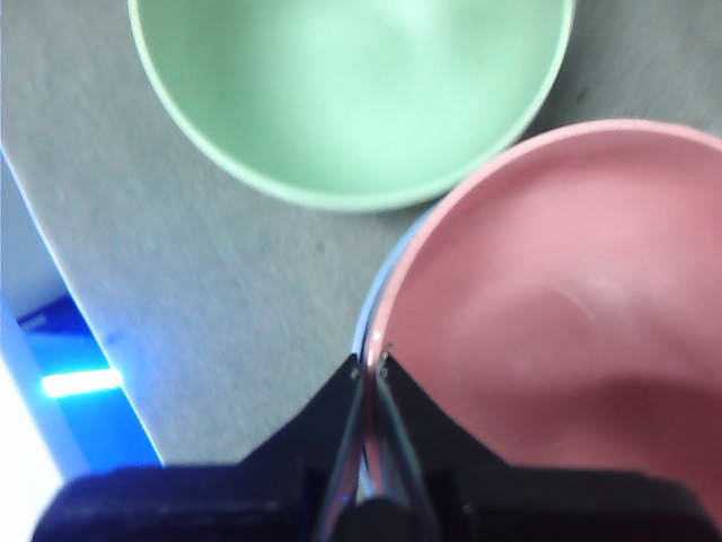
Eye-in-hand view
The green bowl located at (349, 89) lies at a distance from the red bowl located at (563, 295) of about 13.5 centimeters.
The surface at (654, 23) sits 24.8 centimeters from the camera.
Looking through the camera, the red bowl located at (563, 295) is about 17.6 centimeters away.
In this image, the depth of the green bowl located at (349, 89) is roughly 23.8 centimeters.
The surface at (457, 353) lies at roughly 17.2 centimeters from the camera.
